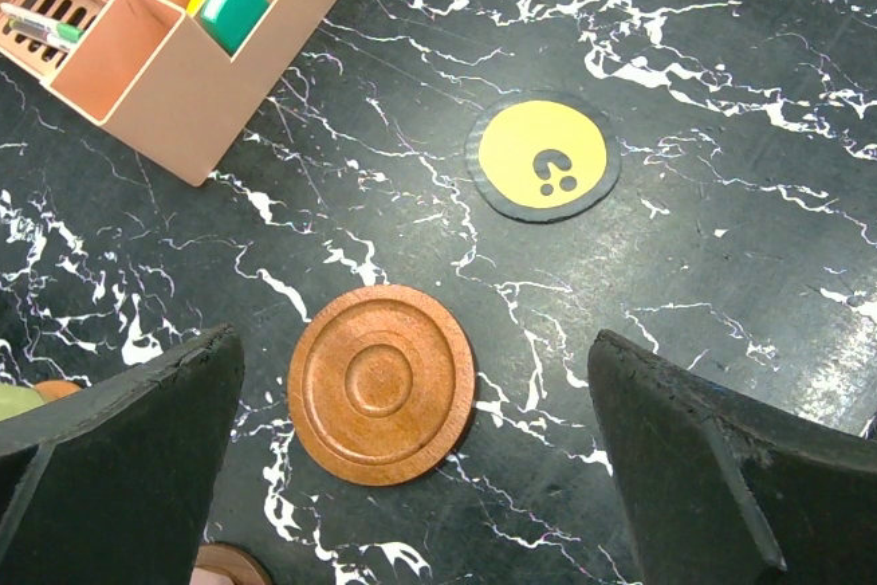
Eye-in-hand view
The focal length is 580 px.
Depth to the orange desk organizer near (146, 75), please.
335 millimeters, roughly.
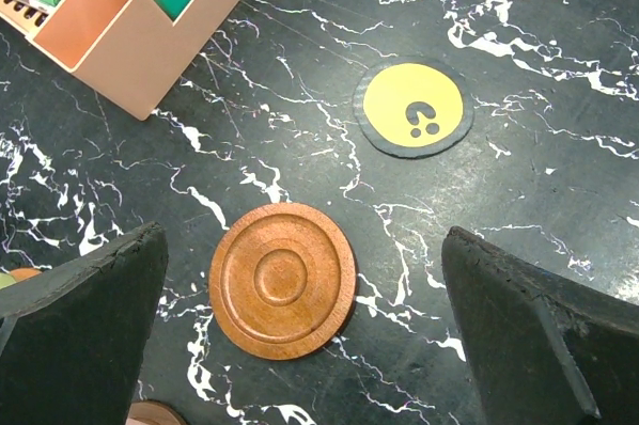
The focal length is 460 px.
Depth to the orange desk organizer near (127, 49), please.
365 millimeters, roughly.
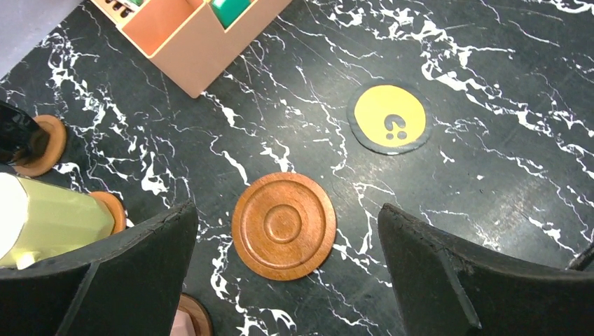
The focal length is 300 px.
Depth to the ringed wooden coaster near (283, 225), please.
314 millimeters, roughly.
